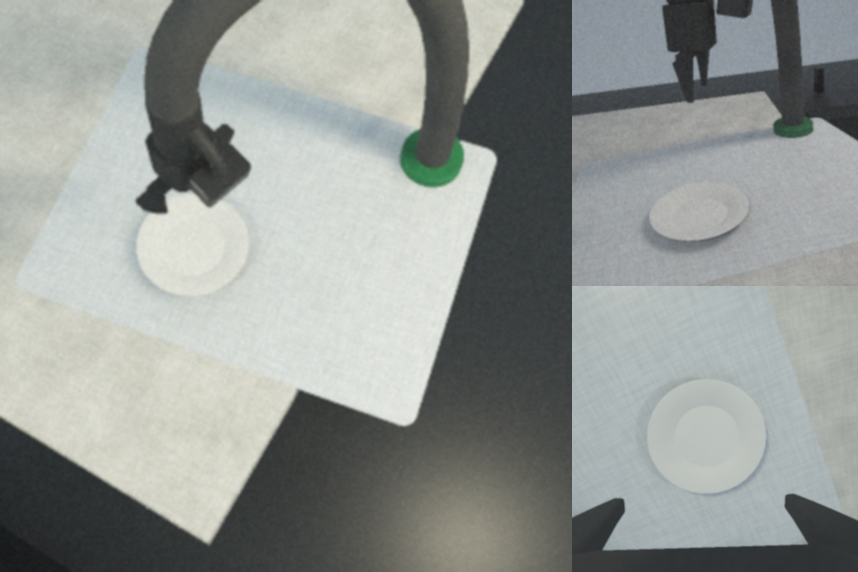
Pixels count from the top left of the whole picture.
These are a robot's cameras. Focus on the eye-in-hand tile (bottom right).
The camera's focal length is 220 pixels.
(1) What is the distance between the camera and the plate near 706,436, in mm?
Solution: Maybe 291 millimeters.
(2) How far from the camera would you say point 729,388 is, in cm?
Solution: 27 centimeters.
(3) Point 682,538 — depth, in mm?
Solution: Estimated at 331 millimeters.
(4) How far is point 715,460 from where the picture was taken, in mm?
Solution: The camera is 300 millimeters from point 715,460.
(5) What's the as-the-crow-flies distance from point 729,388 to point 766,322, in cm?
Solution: Estimated: 9 centimeters.
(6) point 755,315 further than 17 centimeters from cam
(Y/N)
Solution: Y
